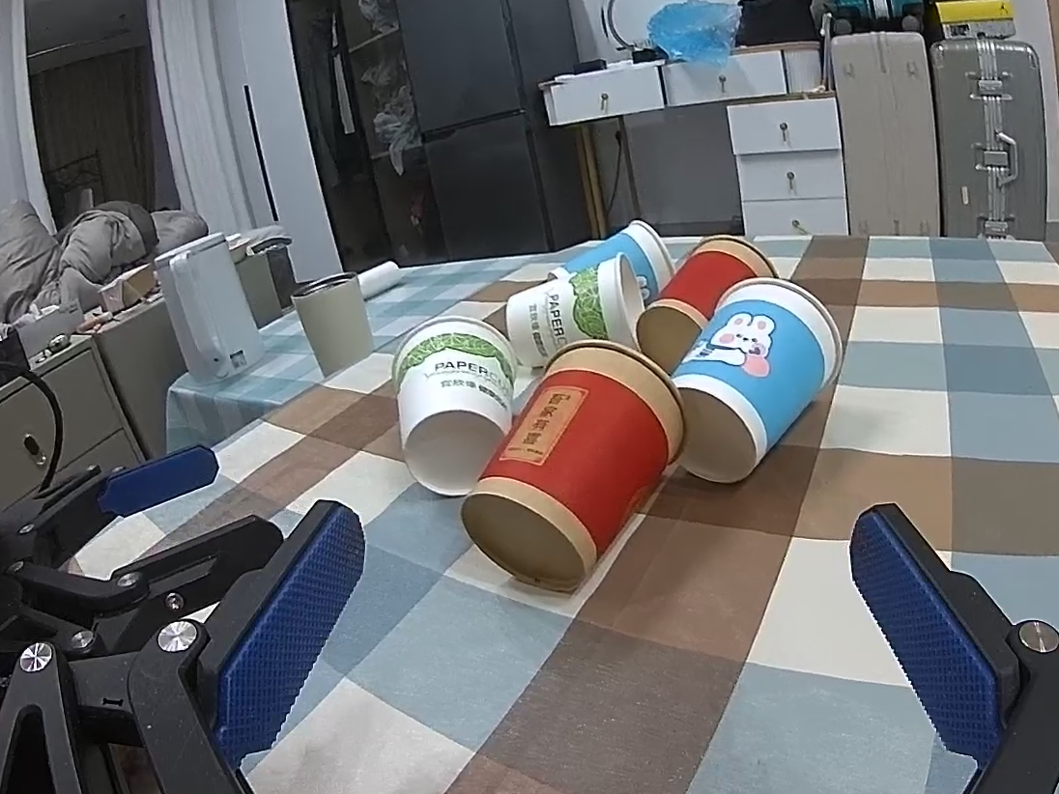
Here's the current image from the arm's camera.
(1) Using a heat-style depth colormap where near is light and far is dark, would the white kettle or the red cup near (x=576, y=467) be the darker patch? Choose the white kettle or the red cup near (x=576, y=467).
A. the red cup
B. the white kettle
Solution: B
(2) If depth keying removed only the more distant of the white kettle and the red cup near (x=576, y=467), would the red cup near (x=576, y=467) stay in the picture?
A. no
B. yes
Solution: B
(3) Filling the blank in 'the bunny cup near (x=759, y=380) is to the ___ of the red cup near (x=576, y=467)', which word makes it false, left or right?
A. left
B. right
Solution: A
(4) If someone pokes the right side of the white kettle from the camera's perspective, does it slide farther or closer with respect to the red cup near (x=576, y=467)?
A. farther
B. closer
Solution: A
